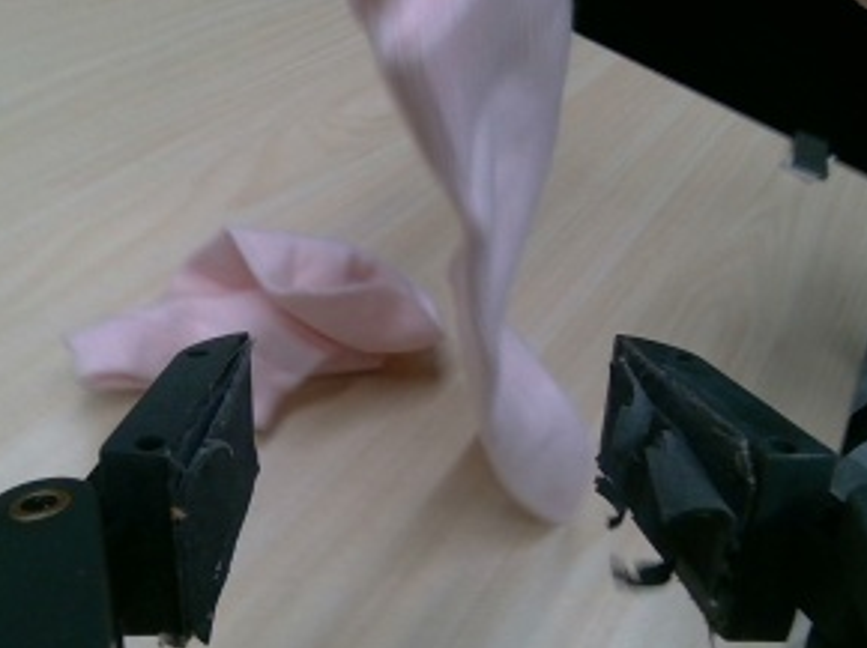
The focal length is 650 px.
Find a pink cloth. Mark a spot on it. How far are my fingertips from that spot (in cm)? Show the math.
Where the fingertips would meet: at (429, 392), depth ≈ 11.4 cm
Pink cloth: at (333, 312), depth ≈ 19.6 cm
Ahead = object depth − fingertip depth = 19.6 − 11.4 = 8.2 cm
Right of the fingertips ≈ -2.2 cm
Down from the fingertips ≈ -1.9 cm
Total distance = √(ahead² + right² + down²) = √(8.2² + (-2.2)² + (-1.9)²) = 8.7 cm
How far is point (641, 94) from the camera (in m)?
0.400
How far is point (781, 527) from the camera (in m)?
0.069
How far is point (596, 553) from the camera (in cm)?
19.8
